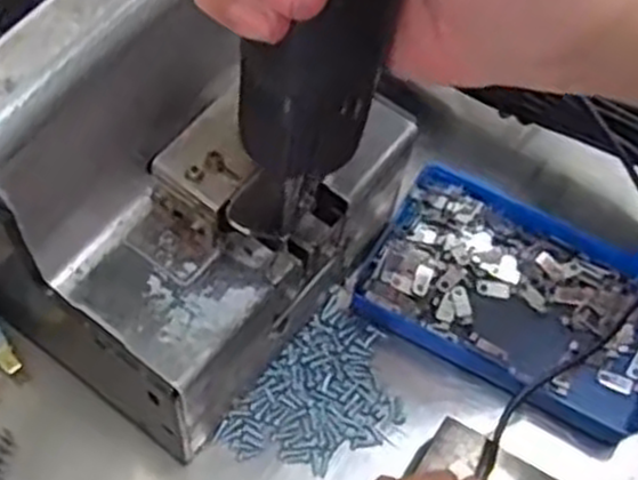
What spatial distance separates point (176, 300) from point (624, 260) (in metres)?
0.19

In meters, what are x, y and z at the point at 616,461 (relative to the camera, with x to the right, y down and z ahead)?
(0.110, 0.083, 0.327)

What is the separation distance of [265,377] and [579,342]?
0.397ft

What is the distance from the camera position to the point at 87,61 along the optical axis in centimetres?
21.4

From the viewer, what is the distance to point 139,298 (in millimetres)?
251

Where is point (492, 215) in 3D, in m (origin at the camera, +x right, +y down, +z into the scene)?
(0.069, -0.009, 0.358)

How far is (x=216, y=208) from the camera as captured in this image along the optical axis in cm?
24.3

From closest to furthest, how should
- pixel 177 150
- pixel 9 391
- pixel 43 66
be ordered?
pixel 43 66 < pixel 177 150 < pixel 9 391

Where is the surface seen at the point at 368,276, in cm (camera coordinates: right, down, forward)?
(1.9, 1.5, 34.5)

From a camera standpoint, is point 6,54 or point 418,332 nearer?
point 6,54

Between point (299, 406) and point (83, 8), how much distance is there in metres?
0.17

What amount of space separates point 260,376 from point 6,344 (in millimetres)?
99

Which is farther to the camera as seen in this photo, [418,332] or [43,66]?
[418,332]

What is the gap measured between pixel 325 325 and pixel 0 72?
170 mm

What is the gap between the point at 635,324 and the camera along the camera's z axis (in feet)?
1.13

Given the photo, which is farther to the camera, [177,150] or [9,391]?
[9,391]

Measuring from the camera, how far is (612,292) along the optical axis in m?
0.35

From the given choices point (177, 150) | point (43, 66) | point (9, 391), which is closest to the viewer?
point (43, 66)

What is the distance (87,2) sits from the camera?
0.720 feet

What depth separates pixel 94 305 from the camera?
0.814 ft

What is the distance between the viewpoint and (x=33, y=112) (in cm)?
20.7

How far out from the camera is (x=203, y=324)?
0.816 ft

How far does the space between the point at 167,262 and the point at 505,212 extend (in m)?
0.16
